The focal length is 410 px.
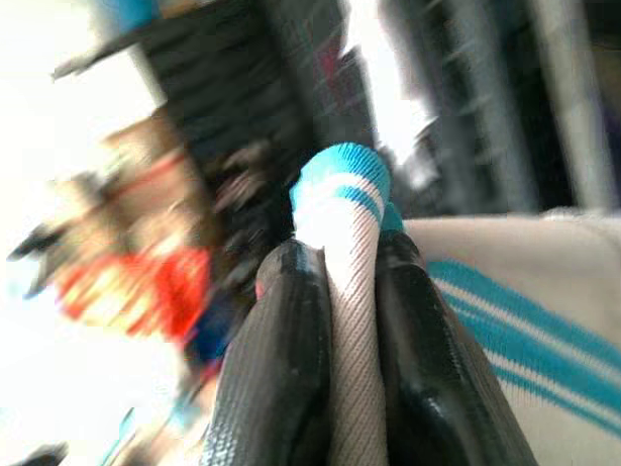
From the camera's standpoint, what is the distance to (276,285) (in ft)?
0.217

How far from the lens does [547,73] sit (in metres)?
0.872

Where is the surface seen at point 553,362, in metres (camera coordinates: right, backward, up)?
(0.061, -0.104, -0.033)

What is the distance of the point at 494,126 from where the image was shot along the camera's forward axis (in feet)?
2.878

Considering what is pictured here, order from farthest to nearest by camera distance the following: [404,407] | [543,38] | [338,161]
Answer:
[543,38], [338,161], [404,407]

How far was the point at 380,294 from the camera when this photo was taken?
0.227 ft

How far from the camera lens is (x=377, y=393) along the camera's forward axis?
62 millimetres

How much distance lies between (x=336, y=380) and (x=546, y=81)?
101.9 cm

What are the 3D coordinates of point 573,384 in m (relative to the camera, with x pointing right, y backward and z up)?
(0.065, -0.102, -0.037)

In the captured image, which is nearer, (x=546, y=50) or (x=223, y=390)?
(x=223, y=390)

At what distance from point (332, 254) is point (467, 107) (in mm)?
986

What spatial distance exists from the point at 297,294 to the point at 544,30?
1.033 metres

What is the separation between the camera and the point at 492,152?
95.0cm

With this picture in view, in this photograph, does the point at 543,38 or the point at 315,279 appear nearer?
the point at 315,279

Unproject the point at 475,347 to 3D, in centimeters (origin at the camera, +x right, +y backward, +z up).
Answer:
(2.5, -6.1, -1.7)

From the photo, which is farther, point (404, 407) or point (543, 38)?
point (543, 38)

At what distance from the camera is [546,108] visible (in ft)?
2.900

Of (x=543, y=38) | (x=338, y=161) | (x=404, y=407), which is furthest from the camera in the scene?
(x=543, y=38)

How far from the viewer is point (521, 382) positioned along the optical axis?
0.100 m

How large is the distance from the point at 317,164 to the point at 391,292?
3.8 cm

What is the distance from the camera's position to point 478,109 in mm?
931

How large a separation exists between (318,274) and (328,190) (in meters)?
0.022
